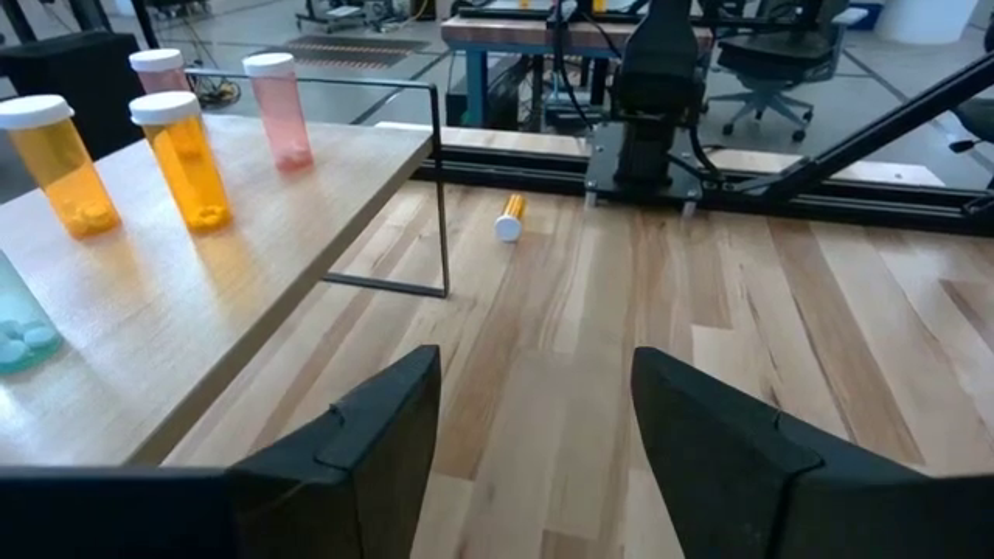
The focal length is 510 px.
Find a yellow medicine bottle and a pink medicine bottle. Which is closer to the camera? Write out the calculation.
Yellow medicine bottle: pixel (163, 111), depth ≈ 21.4 cm
Pink medicine bottle: pixel (271, 72), depth ≈ 27.7 cm
Depths: 21.4 < 27.7
Answer: yellow medicine bottle
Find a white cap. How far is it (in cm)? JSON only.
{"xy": [160, 59], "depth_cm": 28.8}
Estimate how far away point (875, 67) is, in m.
3.78
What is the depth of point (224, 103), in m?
3.39
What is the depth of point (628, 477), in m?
0.30
